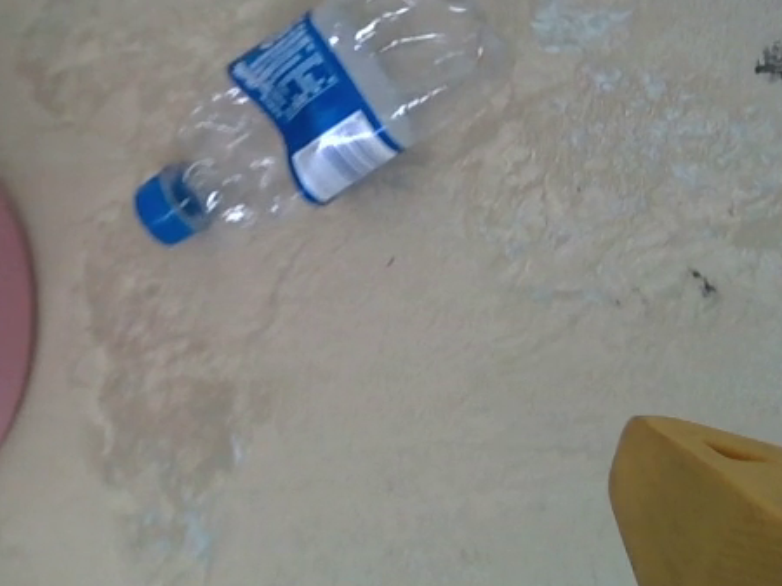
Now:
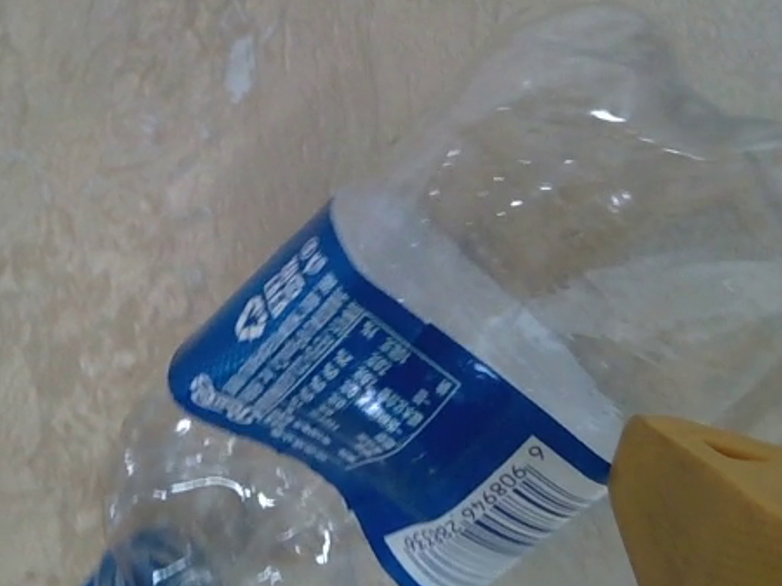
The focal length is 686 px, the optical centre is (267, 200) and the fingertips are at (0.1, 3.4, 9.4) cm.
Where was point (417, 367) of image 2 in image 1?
[323, 67]
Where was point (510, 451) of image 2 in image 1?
[349, 113]
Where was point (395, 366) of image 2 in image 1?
[315, 65]
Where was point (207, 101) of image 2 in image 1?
out of view
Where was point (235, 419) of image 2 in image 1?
[248, 86]
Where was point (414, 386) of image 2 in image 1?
[320, 76]
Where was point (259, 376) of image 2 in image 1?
[264, 62]
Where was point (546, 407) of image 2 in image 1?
[367, 97]
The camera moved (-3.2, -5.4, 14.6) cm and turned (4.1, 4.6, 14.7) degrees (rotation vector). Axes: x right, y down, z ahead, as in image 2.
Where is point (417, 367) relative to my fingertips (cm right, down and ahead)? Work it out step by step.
In image 1: (323, 67)
Lens distortion: small
Without the rotation = (323, 67) rotated by (-4.1, -4.6, -14.7) degrees = (239, 114)
Disparity in y = 114 − 367 = -253 px
Pixels from centre = 114 − 200 = -86 px
Depth = (focal length × move down − pixels from centre × move ahead) / disparity = (686 × (-5.4) − (-86) × 14.6) / (-253) = (-3704.4 − (-1255.6)) / (-253) = -2448.8 / (-253) = 9.7 cm
Right of the camera = (x − centre x) × depth / focal length = (417 − 267) × 9.7 / 686 = 2.1 cm
Down from the camera = (y − centre y) × depth / focal length = (367 − 200) × 9.7 / 686 = 2.4 cm
Offset = (right, down, depth) − fingertips = (2.1, 2.4, 9.7) − (0.1, 3.4, 9.4) = (2.0, -1.0, 0.3) cm
Between the fingers? maybe
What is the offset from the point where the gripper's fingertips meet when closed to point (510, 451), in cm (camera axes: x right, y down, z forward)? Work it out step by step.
In image 1: (349, 113)
Lens distortion: small
Without the rotation = (349, 113) rotated by (-4.1, -4.6, -14.7) degrees = (276, 152)
Disparity in y = 152 − 451 = -299 px
Pixels from centre = 152 − 200 = -48 px
Depth = (focal length × move down − pixels from centre × move ahead) / disparity = (686 × (-5.4) − (-48) × 14.6) / (-299) = (-3704.4 − (-700.8)) / (-299) = -3003.6 / (-299) = 10.0 cm
Right of the camera = (x − centre x) × depth / focal length = (510 − 267) × 10.0 / 686 = 3.5 cm
Down from the camera = (y − centre y) × depth / focal length = (451 − 200) × 10.0 / 686 = 3.7 cm
Offset = (right, down, depth) − fingertips = (3.5, 3.7, 10.0) − (0.1, 3.4, 9.4) = (3.4, 0.3, 0.6) cm
Between the fingers? maybe
